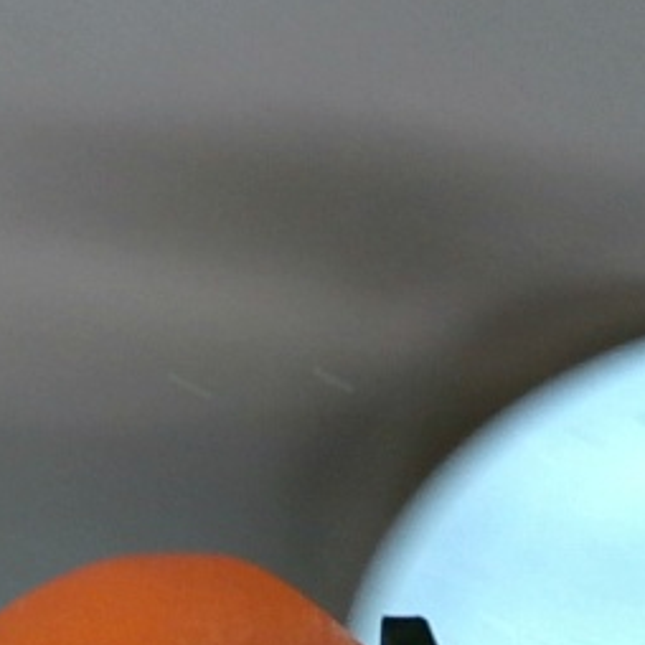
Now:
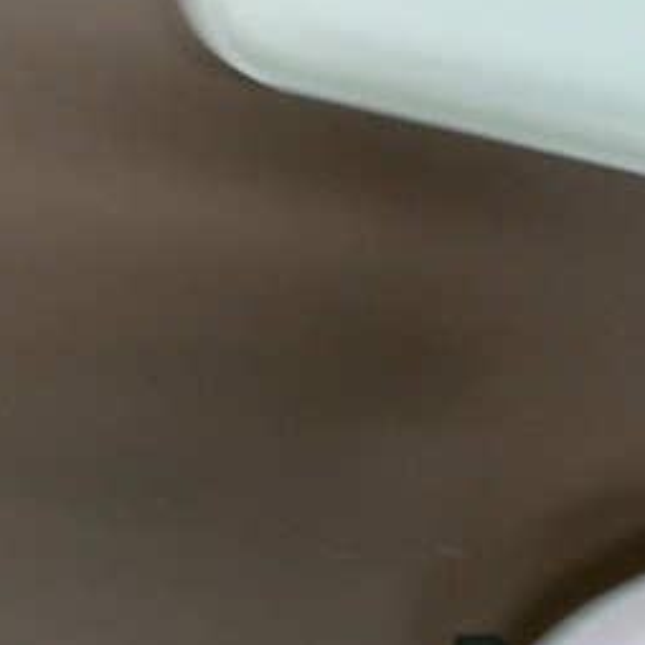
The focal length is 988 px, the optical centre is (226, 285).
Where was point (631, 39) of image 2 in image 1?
out of view
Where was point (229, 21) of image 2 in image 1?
out of view
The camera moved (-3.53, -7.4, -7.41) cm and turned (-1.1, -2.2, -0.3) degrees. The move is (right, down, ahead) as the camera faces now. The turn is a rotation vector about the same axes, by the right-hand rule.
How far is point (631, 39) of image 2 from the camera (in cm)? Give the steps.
In image 1: out of view, so can't triangulate
Depth ≈ 28.7 cm
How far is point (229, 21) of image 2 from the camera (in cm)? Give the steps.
In image 1: out of view, so can't triangulate
Depth ≈ 28.8 cm
